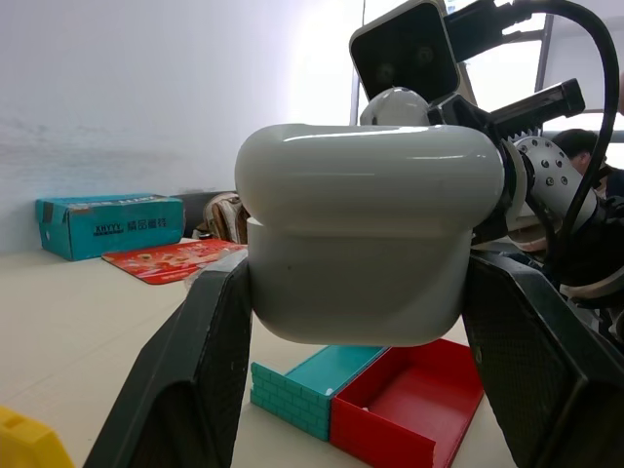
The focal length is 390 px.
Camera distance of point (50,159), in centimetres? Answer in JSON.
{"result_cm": 73.0}
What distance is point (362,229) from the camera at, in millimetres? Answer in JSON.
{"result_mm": 79}
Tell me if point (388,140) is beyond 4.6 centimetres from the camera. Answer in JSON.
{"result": true}
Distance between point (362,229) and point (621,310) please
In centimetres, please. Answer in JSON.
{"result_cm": 29.1}
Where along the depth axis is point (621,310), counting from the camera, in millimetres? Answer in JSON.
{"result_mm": 272}
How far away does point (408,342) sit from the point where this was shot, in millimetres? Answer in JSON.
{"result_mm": 91}
